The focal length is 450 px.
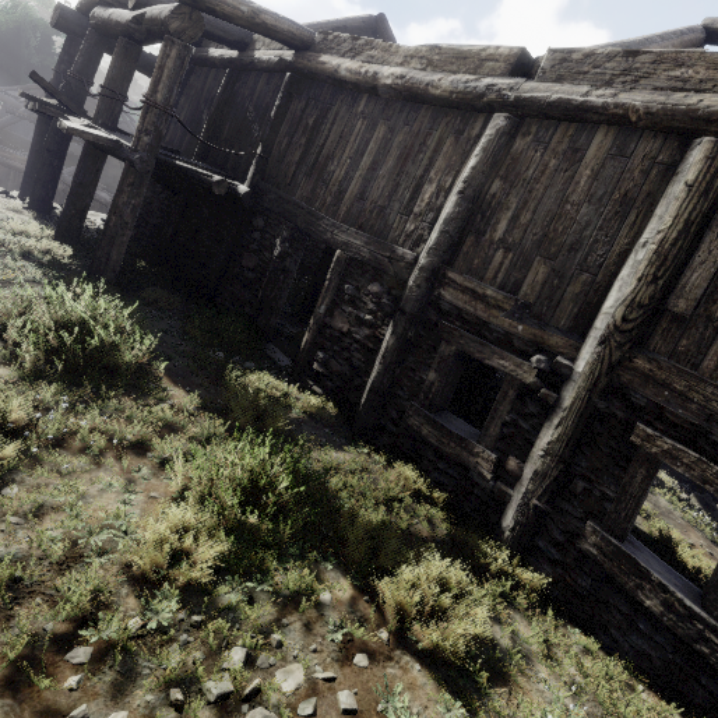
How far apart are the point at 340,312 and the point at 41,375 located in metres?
3.88

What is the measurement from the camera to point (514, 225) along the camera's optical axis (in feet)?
17.5

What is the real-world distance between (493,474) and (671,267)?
2.84 meters

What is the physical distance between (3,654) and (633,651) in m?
4.97

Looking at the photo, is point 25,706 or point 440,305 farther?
point 440,305

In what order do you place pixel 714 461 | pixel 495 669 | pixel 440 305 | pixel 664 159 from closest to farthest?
pixel 495 669, pixel 714 461, pixel 664 159, pixel 440 305

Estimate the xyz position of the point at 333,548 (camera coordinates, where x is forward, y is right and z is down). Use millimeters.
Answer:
(4195, -234, 1742)

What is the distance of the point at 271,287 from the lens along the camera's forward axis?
8185 millimetres

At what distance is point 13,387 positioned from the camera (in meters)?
4.25

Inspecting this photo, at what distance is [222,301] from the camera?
9205mm

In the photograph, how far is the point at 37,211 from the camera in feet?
35.2

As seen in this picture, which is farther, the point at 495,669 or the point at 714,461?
the point at 714,461

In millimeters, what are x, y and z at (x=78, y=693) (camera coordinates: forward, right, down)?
(2473, -1484, 1773)

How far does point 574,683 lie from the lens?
151 inches

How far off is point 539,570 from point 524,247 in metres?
3.58

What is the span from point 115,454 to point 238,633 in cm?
201

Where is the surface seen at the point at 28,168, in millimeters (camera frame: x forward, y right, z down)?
(12129, -8896, -5159)

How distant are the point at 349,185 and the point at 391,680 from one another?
6.51m

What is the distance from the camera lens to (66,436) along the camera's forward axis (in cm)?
423

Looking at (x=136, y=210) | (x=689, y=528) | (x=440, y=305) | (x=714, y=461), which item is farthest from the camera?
(x=689, y=528)

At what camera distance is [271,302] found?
325 inches

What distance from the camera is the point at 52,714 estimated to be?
2.35 metres

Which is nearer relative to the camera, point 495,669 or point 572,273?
point 495,669
